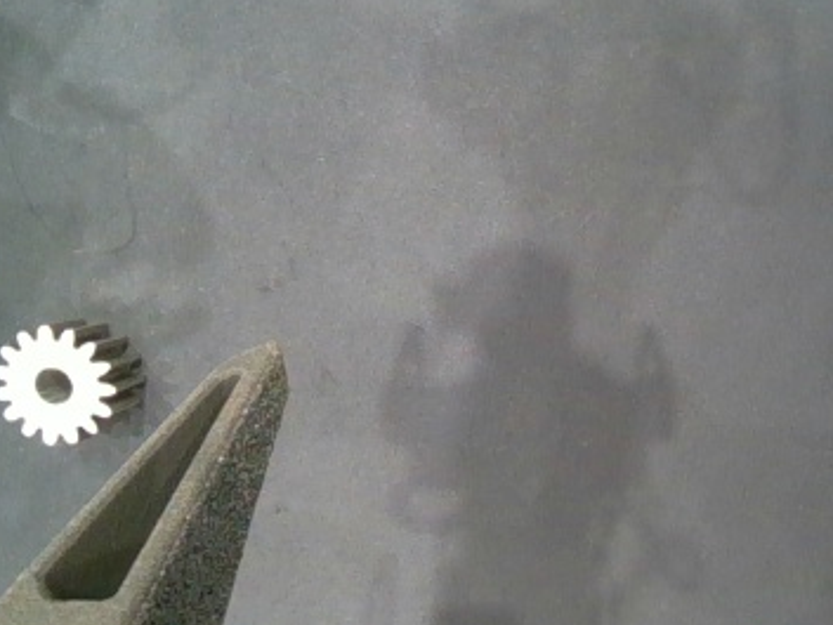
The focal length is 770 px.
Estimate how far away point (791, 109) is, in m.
0.331
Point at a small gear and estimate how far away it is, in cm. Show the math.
Position in the image: (69, 376)
Opposite edges: (36, 335), (99, 424)
Size in the image = √((99 − 36)² + (424 − 335)²) = 109 px
Real size ≈ 4.4 cm
Depth = focal length × real size ÷ size in the image = 770 × 4.4 ÷ 109 = 31.1 cm
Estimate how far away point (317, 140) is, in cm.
33.0
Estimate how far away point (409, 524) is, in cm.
36.4
